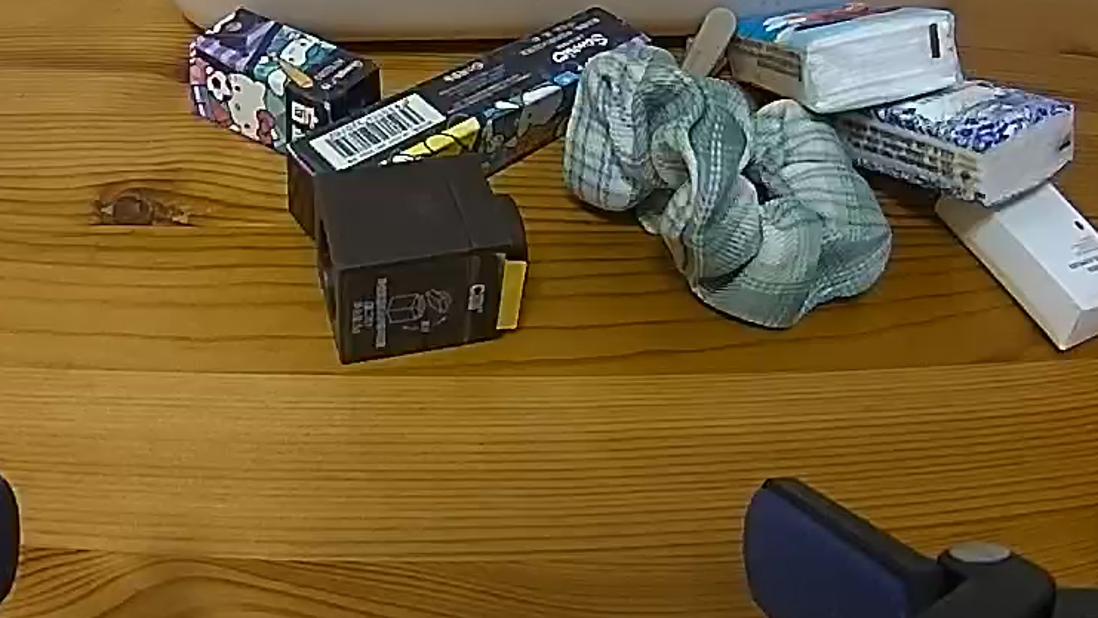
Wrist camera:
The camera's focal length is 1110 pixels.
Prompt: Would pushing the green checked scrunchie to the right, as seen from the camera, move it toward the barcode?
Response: no

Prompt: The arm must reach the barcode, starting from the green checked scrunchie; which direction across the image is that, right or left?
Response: left

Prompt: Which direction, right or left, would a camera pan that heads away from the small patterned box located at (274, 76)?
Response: right

